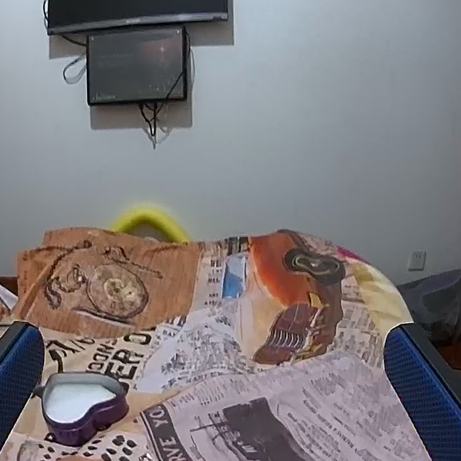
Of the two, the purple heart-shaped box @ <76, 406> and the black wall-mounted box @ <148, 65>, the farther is the black wall-mounted box.
